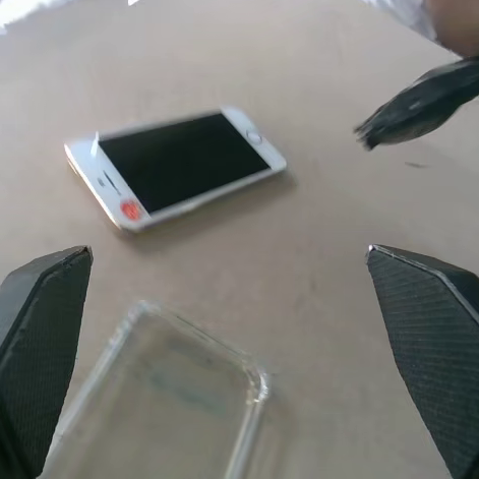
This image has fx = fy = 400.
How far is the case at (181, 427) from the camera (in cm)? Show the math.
Actual span ≈ 6.8 cm
Edges: (82, 385), (251, 457)
Apparent span = sqrt((251 - 82)^2 + (457 - 385)^2) = 184 px
Distance from the camera = focal length * actual span / apparent span = 400 * 6.8 / 184 = 14.8 cm
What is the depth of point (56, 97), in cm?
22.2
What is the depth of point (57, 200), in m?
0.186
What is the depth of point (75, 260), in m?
0.087
